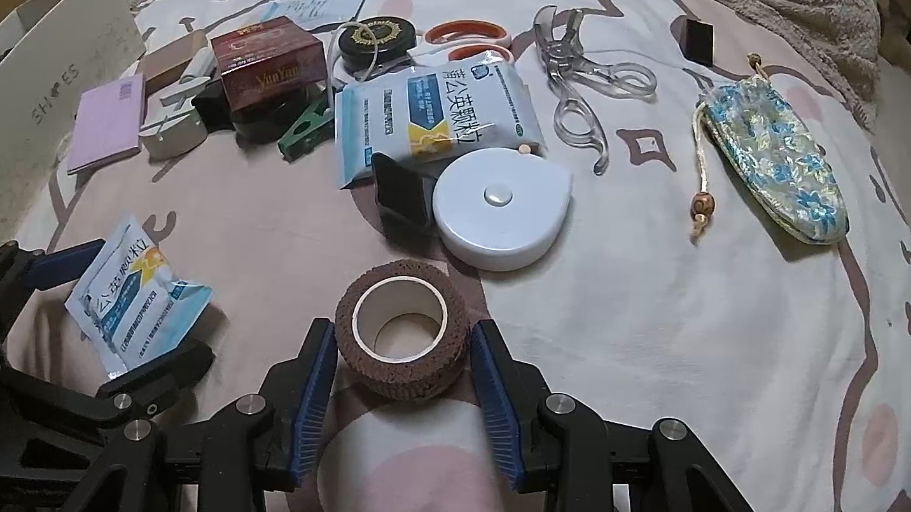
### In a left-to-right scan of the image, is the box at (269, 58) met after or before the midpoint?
before

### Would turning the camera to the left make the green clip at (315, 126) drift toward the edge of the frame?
no

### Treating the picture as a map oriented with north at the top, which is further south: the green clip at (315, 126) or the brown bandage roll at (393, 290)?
the brown bandage roll

